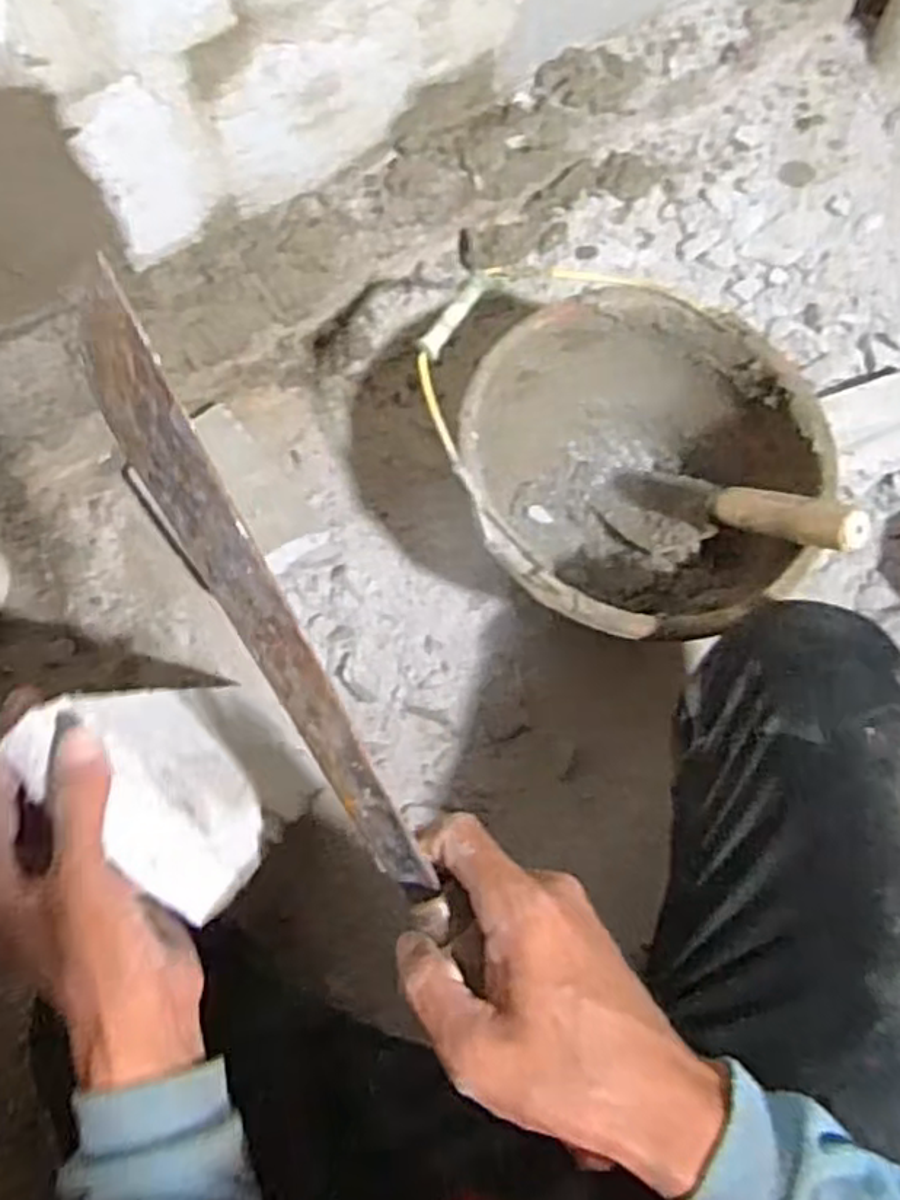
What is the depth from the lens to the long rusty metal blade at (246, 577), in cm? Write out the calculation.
Edges: (88, 286), (440, 946)
Actual size across the view ~ 33.1 cm
Size in pixels = sqrt((440 - 88)**2 + (946 - 286)**2) = 748 px
Focal length ~ 910 px
Distance = focal length * actual size / size in pixels = 910 * 33.1 / 748 = 40.3 cm
